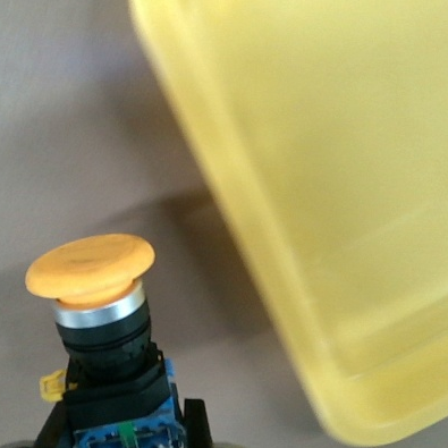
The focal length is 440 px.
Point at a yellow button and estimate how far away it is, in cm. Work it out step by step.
Location: (87, 273)
Endpoints: (26, 282), (152, 261)
Apparent size = √((152 − 26)² + (282 − 261)²) = 128 px
Real size ≈ 3.8 cm
Distance = focal length × real size / apparent size = 440 × 3.8 / 128 = 13.1 cm
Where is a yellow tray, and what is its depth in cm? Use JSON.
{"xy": [353, 118], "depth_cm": 19.4}
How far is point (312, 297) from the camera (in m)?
0.223
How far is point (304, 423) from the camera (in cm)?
25.5
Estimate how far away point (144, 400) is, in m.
0.134
